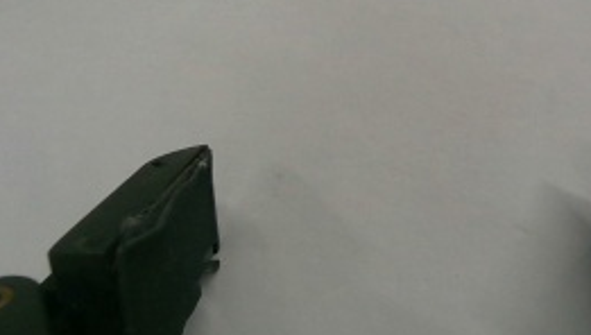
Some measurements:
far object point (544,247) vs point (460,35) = Point (460,35)
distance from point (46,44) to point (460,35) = 4.4 in
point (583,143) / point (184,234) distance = 3.6 in
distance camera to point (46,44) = 5.5 in
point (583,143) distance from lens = 4.2 in
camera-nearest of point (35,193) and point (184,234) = Point (184,234)
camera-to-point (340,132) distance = 4.6 in
